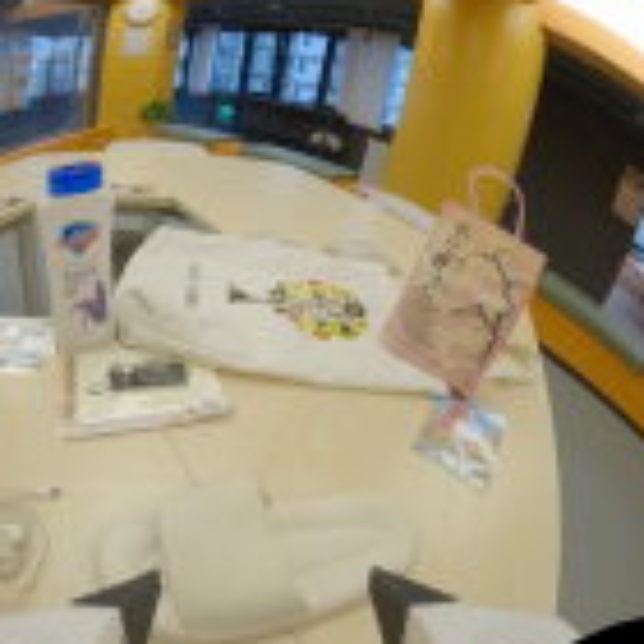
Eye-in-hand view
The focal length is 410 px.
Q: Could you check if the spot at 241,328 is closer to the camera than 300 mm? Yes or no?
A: no
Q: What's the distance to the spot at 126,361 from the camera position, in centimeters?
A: 39 cm
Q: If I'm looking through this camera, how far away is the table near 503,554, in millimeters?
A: 312 mm
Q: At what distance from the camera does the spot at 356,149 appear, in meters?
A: 4.38 m
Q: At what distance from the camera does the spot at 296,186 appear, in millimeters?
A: 1185 mm
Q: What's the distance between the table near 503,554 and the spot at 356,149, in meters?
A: 4.64 m
